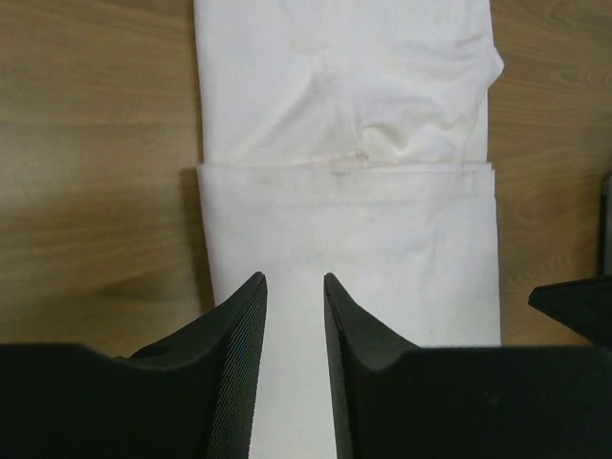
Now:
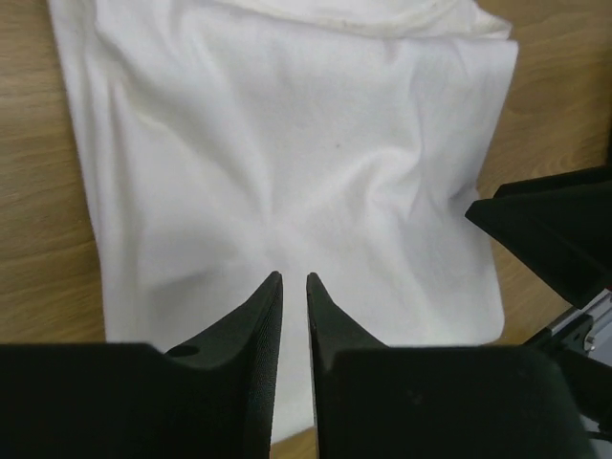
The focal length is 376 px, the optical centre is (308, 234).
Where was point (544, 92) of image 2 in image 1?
[545, 203]
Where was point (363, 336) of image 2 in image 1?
on the gripper
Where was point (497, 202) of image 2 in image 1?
moved
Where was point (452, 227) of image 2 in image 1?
[480, 306]
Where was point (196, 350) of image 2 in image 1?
on the gripper
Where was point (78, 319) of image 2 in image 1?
hidden
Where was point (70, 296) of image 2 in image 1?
hidden
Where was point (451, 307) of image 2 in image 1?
hidden
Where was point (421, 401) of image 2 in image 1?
on the gripper
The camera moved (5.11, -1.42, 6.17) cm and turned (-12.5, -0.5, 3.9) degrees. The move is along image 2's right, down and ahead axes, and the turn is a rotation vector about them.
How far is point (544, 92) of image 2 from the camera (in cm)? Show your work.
Same point in image 1: (545, 203)
Lens distortion: small
Corrected for the turn = (545, 203) rotated by (12.5, 0.5, -3.9) degrees = (556, 100)
Shift in x = 556 - 544 = 12 px
Pixels from centre = 556 - 308 = 248 px
Depth = (focal length * move right - pixels from centre * move ahead) / shift = (376 * 5.11 - 248 * 6.17) / 12 = (1921.36 - 1530.16) / 12 = 391.2 / 12 = 32.6 cm
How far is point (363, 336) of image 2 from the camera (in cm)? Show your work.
Same point in image 1: it moves with the camera, so can't triangulate
Estimated depth: about 8.5 cm
